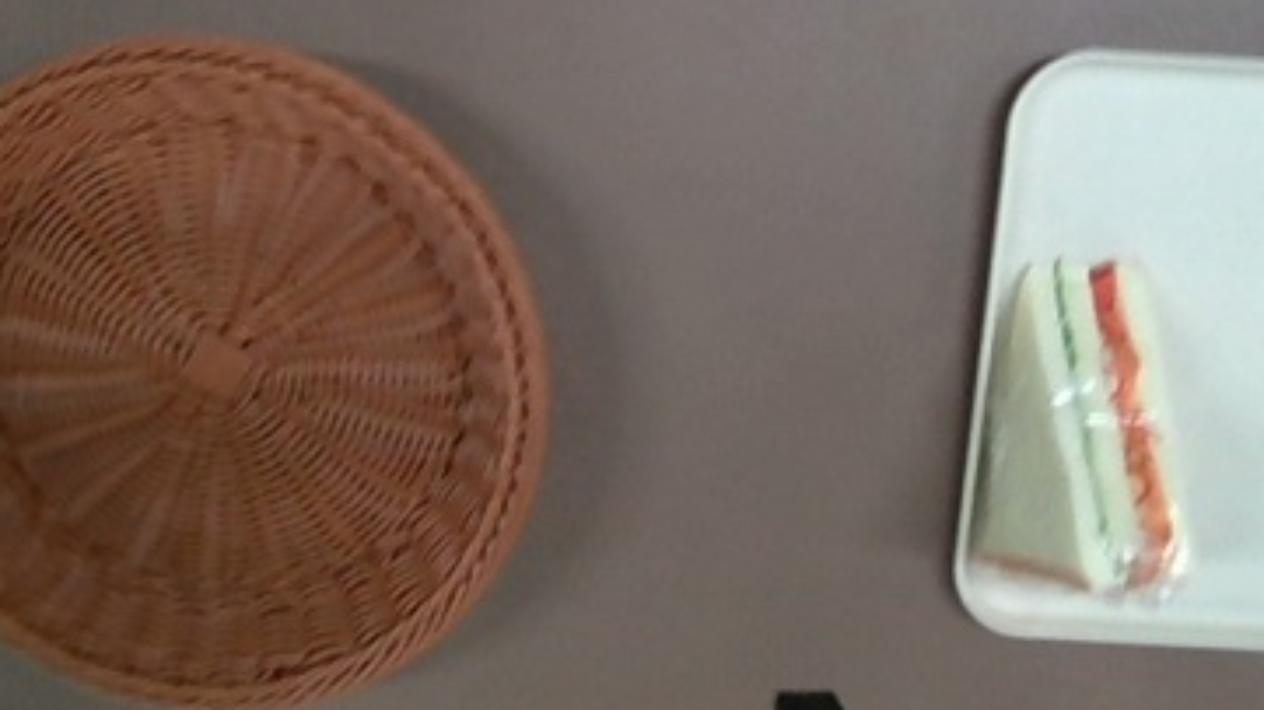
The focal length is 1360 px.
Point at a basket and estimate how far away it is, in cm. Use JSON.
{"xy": [204, 389], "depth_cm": 60.8}
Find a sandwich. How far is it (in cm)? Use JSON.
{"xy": [1076, 477], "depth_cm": 54.5}
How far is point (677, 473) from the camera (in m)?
0.624
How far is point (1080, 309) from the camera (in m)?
0.591
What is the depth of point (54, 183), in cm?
58.9
